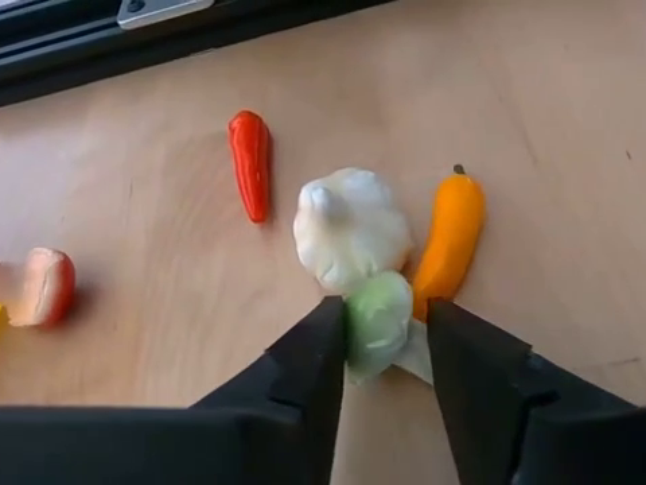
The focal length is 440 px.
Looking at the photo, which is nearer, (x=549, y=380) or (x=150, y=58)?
(x=549, y=380)

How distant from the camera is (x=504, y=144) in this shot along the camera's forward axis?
147 mm

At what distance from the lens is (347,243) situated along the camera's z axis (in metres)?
0.107

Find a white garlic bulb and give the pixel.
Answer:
[349,231]

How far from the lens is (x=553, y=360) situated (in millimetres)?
106

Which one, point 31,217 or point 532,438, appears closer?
point 532,438

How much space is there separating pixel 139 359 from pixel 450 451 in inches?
3.77

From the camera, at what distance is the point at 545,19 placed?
0.179 meters

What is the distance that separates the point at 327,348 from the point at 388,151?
10.0 centimetres

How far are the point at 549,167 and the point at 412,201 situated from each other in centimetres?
4.6

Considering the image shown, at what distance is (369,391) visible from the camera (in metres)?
0.114

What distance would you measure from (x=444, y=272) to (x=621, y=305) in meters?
0.046

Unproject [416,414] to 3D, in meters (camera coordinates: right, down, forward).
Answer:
(0.024, 0.043, 0.108)

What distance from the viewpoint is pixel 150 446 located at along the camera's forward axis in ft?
0.118

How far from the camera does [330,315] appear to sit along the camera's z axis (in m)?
0.092

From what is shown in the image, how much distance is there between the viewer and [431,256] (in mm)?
120

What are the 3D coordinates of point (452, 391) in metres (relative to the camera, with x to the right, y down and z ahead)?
(0.028, 0.032, 0.091)

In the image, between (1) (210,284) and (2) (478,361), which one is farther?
(1) (210,284)
